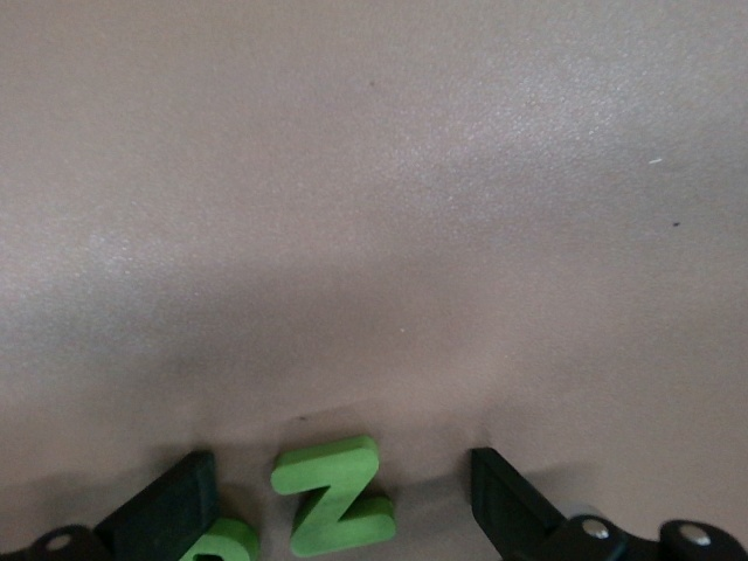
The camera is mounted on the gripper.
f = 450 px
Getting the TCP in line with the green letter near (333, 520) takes 0.2 centimetres left and 0.5 centimetres down.
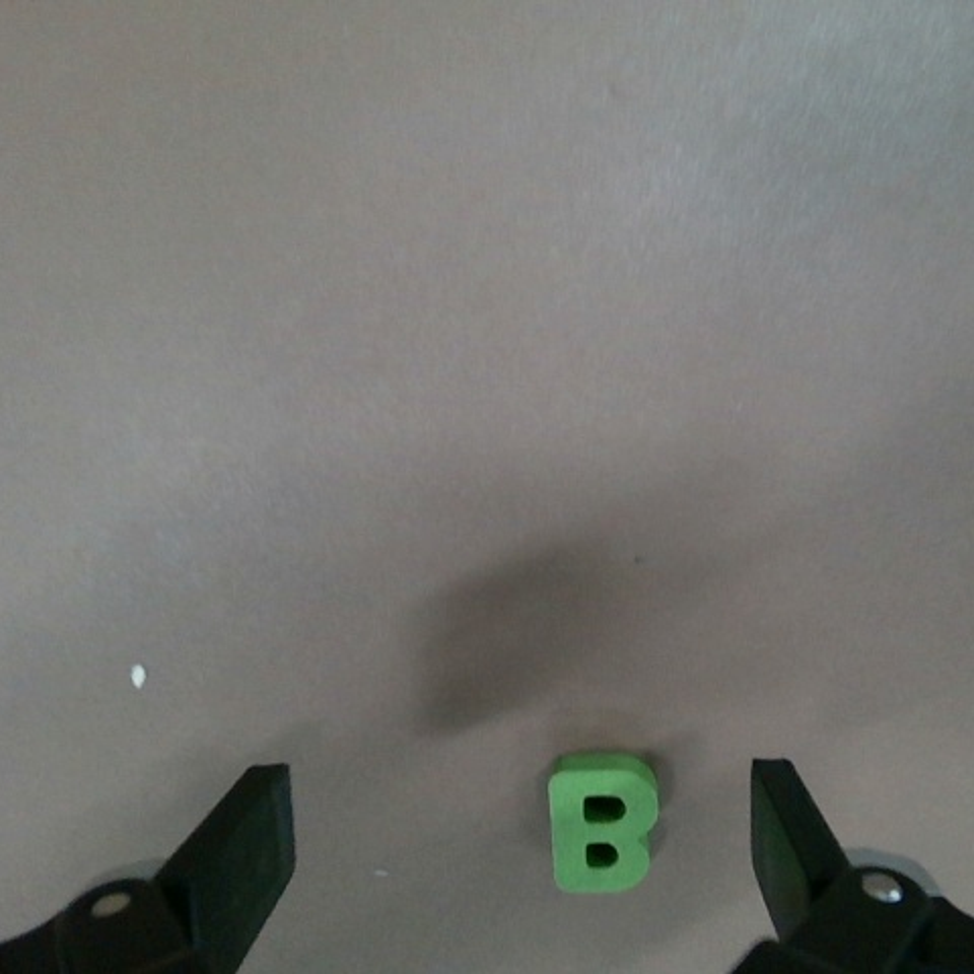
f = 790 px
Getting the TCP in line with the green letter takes 1.7 centimetres right and 0.9 centimetres down.
